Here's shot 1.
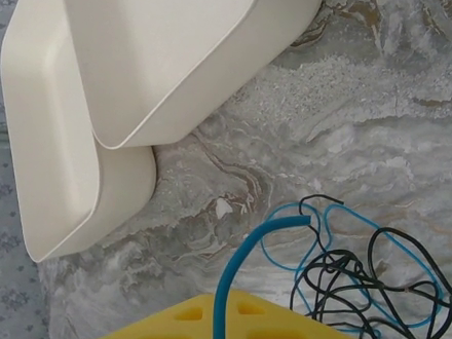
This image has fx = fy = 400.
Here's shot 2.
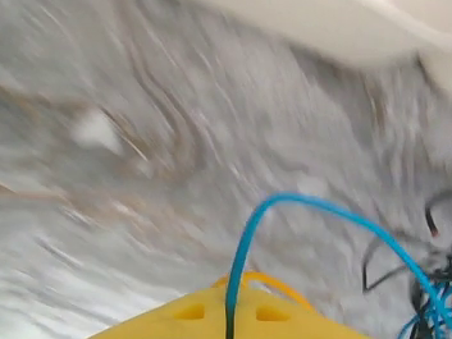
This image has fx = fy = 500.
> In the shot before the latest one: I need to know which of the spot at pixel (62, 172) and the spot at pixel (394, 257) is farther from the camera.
the spot at pixel (62, 172)
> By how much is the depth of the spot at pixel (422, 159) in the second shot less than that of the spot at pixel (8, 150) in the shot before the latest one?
51.7 cm
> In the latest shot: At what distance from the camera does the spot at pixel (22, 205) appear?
around 20.8 cm
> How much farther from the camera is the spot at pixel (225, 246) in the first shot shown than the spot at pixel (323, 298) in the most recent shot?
7.5 cm
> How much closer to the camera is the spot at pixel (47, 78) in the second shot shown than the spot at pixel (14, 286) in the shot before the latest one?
54.5 cm
